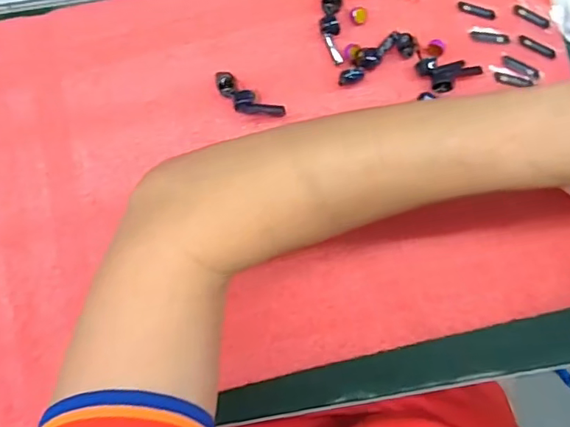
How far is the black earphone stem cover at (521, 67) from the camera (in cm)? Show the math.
Endpoints: (501, 58), (540, 77)
Real size ≈ 2.9 cm
Apparent size = sqrt((540 - 501)^2 + (77 - 58)^2) = 43 px
Focal length ≈ 530 px
Depth = focal length * real size / apparent size = 530 * 2.9 / 43 = 35.7 cm
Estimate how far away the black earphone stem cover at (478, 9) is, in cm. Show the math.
Endpoints: (456, 5), (495, 16)
Real size ≈ 2.8 cm
Apparent size = sqrt((495 - 456)^2 + (16 - 5)^2) = 41 px
Depth = focal length * real size / apparent size = 530 * 2.8 / 41 = 36.2 cm
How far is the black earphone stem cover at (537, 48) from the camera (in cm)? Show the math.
Endpoints: (518, 38), (556, 57)
Real size ≈ 2.9 cm
Apparent size = sqrt((556 - 518)^2 + (57 - 38)^2) = 42 px
Depth = focal length * real size / apparent size = 530 * 2.9 / 42 = 36.6 cm
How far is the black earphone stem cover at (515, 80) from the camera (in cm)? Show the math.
Endpoints: (493, 74), (533, 86)
Real size ≈ 2.8 cm
Apparent size = sqrt((533 - 493)^2 + (86 - 74)^2) = 42 px
Depth = focal length * real size / apparent size = 530 * 2.8 / 42 = 35.3 cm
